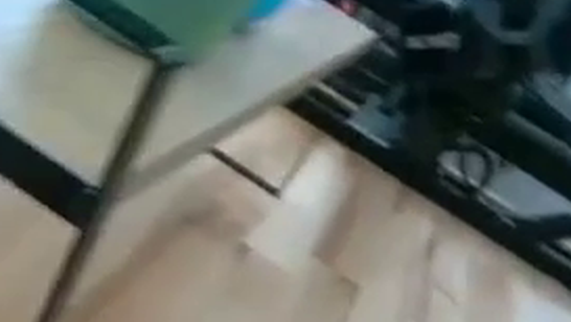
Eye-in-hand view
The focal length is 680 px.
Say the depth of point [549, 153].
1022 mm
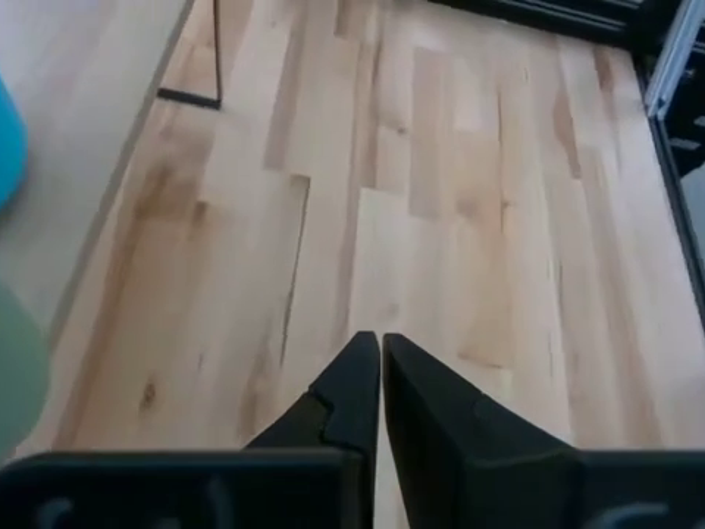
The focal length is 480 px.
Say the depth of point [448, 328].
392 mm
